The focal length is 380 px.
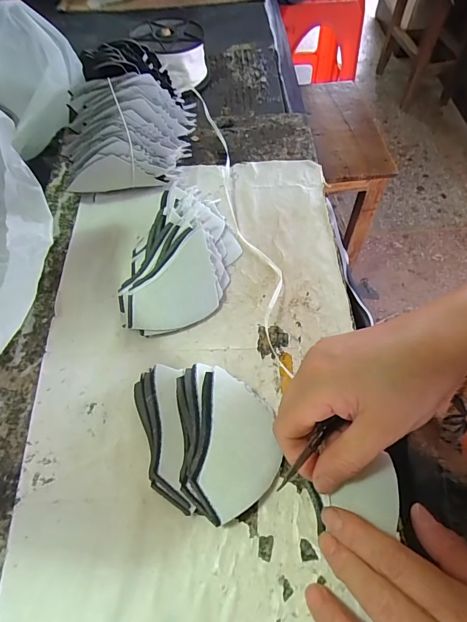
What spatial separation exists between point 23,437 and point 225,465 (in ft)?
0.494

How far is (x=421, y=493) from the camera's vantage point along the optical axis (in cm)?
33.6

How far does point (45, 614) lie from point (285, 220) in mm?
352

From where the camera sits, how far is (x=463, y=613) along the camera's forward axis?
18.5 cm

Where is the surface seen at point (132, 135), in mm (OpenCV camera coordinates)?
(-94, -165, 358)

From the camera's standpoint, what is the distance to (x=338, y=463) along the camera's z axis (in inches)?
9.06

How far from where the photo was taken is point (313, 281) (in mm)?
343

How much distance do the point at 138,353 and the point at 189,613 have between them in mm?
175

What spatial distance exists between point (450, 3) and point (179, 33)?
1440 millimetres

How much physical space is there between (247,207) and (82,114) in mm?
191

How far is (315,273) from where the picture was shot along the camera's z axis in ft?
1.141

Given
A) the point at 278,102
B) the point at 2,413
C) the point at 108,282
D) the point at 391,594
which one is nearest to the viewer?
the point at 391,594

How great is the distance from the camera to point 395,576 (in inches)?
7.89

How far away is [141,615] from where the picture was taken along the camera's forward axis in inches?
8.88

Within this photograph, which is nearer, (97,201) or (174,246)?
(174,246)

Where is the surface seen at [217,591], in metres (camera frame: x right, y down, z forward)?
(-0.010, 0.169, 0.230)

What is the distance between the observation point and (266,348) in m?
0.311

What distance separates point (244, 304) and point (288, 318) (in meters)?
0.040

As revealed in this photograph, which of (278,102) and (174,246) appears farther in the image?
(278,102)

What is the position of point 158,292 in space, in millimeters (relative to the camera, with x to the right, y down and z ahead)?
(-60, -15, 310)

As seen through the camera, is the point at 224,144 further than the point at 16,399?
Yes

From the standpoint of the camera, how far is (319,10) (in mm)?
1267

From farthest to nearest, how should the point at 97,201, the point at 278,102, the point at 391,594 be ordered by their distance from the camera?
the point at 278,102 > the point at 97,201 > the point at 391,594
